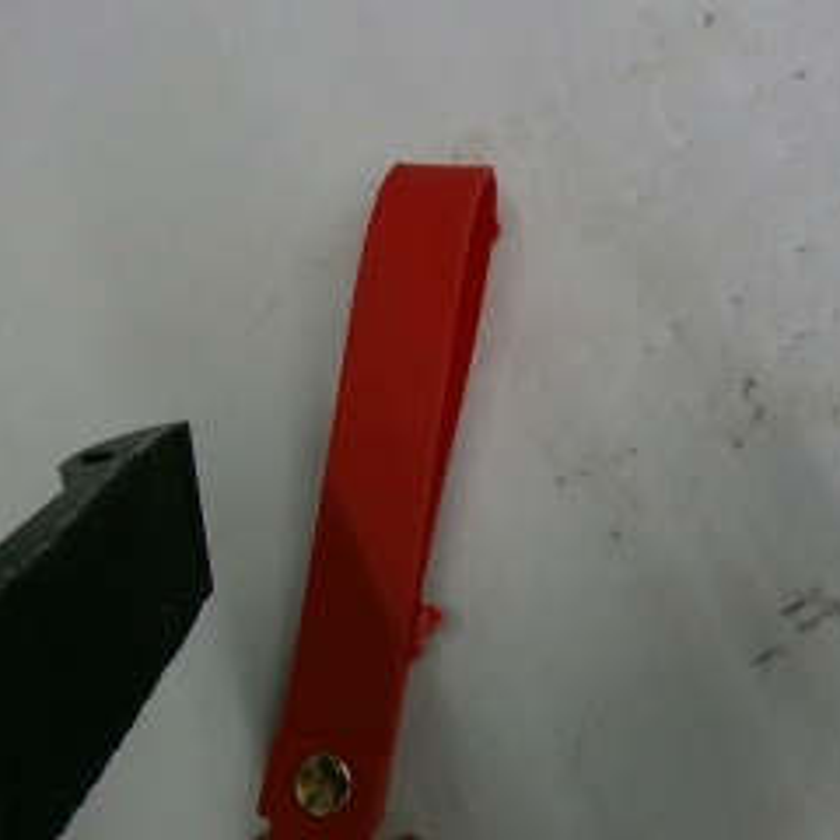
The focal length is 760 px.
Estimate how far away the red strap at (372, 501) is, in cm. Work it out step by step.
Actual size ≈ 1.7 cm
Endpoints: (323, 492), (437, 513)
Size in the image = sqrt((437 - 323)^2 + (513 - 492)^2) = 116 px
Depth = focal length * actual size / size in the image = 760 * 1.7 / 116 = 11.1 cm
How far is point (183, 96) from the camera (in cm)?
15.1
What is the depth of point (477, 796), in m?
0.11
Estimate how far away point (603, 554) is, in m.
0.12
